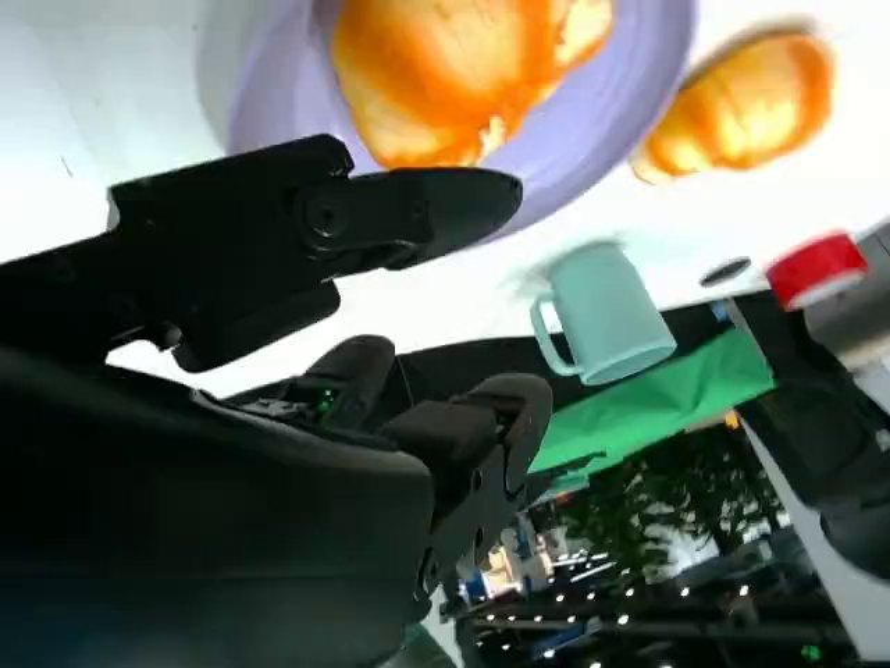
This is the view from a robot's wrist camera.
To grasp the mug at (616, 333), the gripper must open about 9.6 cm.
